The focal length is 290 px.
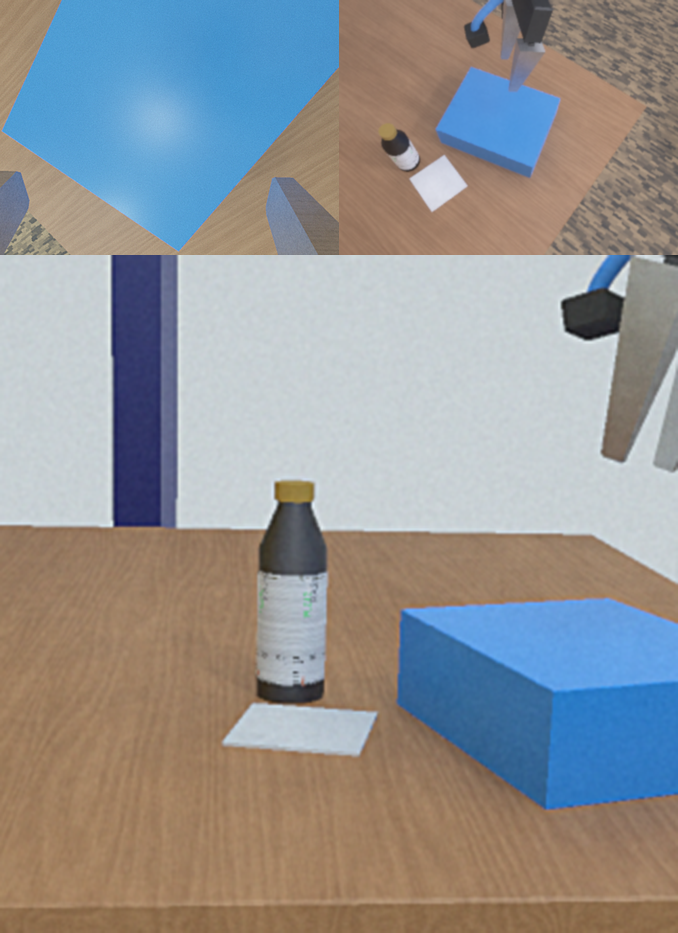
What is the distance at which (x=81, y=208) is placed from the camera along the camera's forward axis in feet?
1.11

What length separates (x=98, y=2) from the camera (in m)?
0.20

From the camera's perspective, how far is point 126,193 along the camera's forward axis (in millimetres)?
236

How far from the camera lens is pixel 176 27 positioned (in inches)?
7.68

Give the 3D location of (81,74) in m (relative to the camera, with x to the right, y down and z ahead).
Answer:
(-0.065, -0.039, 0.215)

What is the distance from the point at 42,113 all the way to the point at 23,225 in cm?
157.9

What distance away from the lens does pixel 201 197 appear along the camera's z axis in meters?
0.23

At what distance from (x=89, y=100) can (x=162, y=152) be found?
2.68 inches

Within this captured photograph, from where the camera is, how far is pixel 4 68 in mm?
306

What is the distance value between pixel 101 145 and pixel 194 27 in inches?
4.46

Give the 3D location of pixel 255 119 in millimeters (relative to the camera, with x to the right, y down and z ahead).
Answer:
(61, -6, 202)

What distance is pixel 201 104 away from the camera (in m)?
0.21

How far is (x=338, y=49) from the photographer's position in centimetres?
18.2

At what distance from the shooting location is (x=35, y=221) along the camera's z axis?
152.6 cm

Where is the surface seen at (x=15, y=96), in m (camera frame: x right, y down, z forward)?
(-0.167, -0.033, 0.313)

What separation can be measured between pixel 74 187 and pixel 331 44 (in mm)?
285
